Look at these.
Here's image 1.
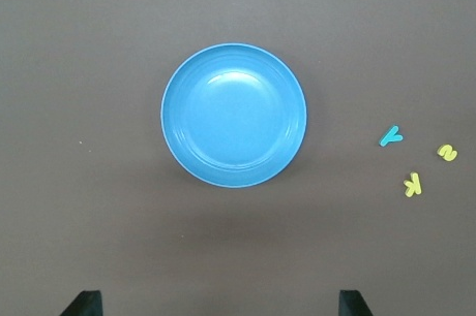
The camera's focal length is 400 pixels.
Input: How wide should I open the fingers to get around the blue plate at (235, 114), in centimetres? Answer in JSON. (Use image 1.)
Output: {"result_cm": 19.8}
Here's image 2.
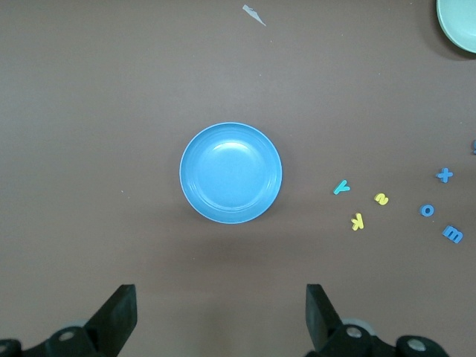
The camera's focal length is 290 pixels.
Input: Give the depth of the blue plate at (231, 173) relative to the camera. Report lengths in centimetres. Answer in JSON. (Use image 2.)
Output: {"result_cm": 57.5}
